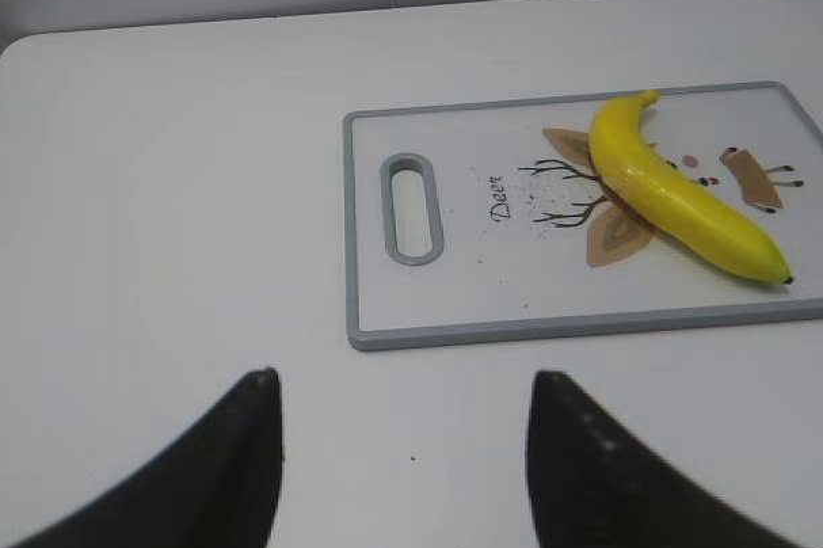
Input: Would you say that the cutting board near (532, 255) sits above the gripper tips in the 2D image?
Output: yes
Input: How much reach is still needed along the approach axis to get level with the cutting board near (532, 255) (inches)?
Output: about 12.4 inches
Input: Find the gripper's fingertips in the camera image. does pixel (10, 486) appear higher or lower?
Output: lower
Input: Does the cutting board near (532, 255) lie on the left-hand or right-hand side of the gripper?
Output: right
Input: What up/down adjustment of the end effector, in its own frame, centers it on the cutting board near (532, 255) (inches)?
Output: 3.6 inches down
